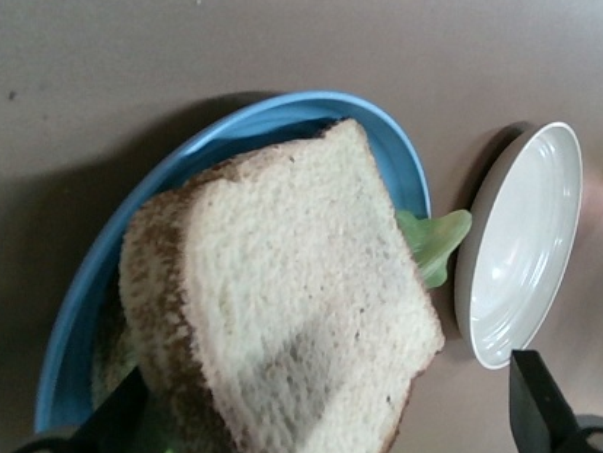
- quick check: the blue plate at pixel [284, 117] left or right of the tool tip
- Left
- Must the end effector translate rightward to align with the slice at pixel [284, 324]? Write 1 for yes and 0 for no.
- 0
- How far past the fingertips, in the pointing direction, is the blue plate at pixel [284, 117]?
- 5.8cm
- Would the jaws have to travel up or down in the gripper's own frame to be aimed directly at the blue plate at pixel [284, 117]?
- Up
